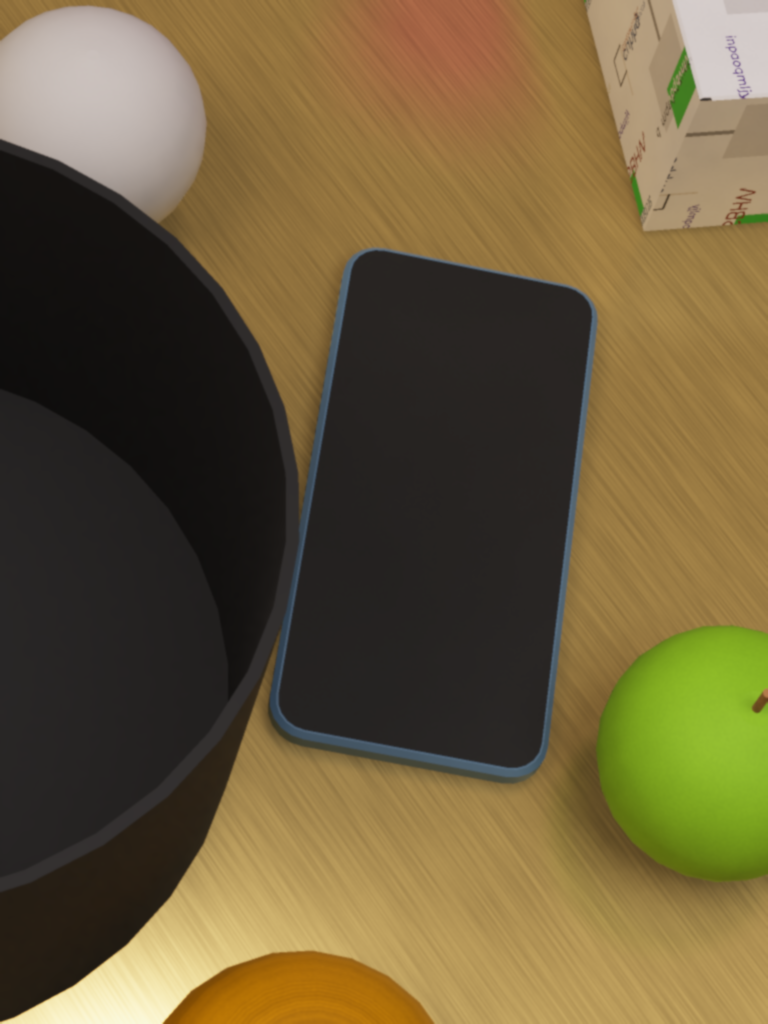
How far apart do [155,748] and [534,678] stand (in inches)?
4.09

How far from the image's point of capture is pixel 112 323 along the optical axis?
0.658 metres

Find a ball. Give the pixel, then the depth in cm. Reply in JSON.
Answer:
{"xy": [105, 102], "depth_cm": 68.9}

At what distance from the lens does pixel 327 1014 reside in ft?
1.904

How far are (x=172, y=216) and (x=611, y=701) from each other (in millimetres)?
202

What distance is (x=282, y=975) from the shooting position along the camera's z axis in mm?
590

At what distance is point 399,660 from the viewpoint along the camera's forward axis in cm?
69.0

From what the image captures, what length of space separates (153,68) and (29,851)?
213mm

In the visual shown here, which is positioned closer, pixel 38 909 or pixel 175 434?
pixel 38 909

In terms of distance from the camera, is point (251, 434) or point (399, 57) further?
point (399, 57)

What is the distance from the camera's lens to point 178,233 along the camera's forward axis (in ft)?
2.459

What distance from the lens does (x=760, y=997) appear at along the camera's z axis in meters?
0.671

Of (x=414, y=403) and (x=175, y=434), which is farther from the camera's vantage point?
(x=414, y=403)

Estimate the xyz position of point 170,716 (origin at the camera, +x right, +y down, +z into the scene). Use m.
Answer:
(-0.056, 0.054, 0.677)

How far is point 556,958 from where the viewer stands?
0.668 metres

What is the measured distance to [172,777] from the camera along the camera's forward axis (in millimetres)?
552

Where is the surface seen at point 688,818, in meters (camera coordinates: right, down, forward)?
(0.076, 0.076, 0.640)

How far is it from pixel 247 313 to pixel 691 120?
0.452 feet
